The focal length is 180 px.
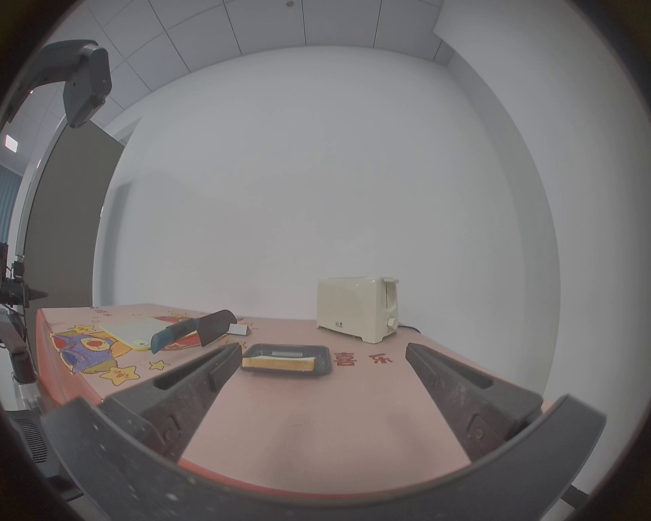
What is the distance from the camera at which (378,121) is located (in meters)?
0.75

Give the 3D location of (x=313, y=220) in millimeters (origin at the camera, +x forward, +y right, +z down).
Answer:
(689, -47, -151)

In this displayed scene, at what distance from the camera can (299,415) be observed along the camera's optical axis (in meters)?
0.15

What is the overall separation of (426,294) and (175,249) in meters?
1.13

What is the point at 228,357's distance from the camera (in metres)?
0.08

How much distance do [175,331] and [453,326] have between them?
35.22 inches

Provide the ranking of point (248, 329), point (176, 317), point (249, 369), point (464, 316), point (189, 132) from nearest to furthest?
point (249, 369) < point (248, 329) < point (176, 317) < point (464, 316) < point (189, 132)

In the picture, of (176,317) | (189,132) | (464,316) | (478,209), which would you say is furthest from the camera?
(189,132)

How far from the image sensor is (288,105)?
2.516 ft

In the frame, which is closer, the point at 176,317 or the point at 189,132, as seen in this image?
the point at 176,317

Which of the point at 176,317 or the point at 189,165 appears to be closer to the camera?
the point at 176,317

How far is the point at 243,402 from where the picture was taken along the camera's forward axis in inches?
6.28

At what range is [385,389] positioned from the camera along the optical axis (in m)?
0.20

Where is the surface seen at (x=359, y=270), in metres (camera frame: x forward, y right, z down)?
(0.655, 0.129, 0.044)

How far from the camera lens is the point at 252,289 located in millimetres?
651

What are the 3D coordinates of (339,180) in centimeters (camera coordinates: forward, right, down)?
(70.7, 6.0, -33.2)

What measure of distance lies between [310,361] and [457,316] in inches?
28.01

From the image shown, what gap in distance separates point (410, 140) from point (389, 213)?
17.60 inches

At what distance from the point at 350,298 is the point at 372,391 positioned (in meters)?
0.26

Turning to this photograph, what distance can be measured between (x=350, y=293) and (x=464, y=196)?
0.78 metres

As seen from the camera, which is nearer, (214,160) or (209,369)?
(209,369)

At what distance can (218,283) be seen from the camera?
0.66 m

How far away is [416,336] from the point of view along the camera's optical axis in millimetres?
410
